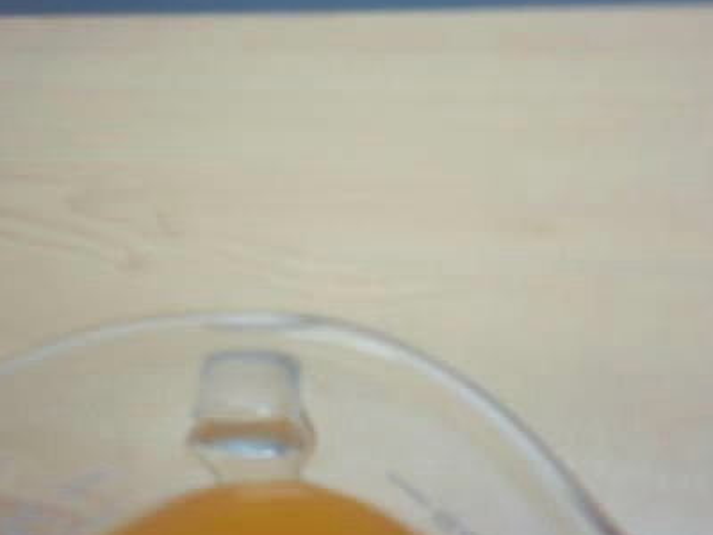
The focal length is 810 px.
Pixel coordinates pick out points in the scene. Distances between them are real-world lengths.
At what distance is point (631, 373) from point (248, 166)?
0.654 ft

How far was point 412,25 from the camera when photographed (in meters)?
0.469

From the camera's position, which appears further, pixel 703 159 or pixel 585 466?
pixel 703 159

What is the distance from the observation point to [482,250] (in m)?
0.316

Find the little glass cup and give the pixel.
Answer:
(248, 423)

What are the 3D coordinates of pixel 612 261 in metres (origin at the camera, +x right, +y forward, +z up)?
(0.095, 0.303, 0.002)

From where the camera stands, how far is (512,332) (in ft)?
0.927

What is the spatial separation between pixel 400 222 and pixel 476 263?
0.134 feet

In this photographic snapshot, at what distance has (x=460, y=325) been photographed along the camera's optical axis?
0.946ft

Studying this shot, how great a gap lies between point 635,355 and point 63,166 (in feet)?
0.931

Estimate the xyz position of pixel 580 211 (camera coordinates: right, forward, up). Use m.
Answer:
(0.089, 0.326, 0.022)

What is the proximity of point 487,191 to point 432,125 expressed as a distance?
59 millimetres

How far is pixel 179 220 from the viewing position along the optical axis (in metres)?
0.356

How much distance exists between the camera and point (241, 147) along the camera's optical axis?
394 millimetres

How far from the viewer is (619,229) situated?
31.5 cm

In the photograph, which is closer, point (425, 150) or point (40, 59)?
point (425, 150)

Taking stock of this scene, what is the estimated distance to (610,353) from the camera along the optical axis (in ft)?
0.888
